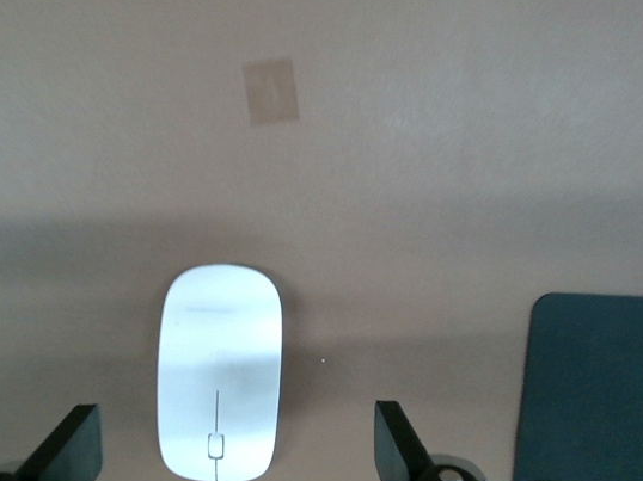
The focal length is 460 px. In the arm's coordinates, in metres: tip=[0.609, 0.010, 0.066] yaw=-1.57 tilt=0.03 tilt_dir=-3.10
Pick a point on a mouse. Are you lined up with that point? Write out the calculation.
Mouse: at (221, 370)
Going straight down, the gripper lands at: (247, 351)
Offset right in the image ≈ -0.013 m
Offset up in the image ≈ -0.010 m
Image right, in the arm's axes = (cos(yaw), sin(yaw)) = (cos(-1.57), sin(-1.57)) = (0.001, -1.000)
Image up, in the arm's axes = (-sin(yaw), cos(yaw)) = (1.000, 0.001)
Move = offset right × image right + offset up × image up = -0.013 × (0.001, -1.000) + (-0.010) × (1.000, 0.001) = (-0.010, 0.013) m
New position = tip + move = (0.609, 0.010) + (-0.010, 0.013) = (0.599, 0.023) m
Length of the move = √((-0.010)² + 0.013²) = 0.016 m
Lined up (within 0.02 m)? 0.016 < 0.02, so yes
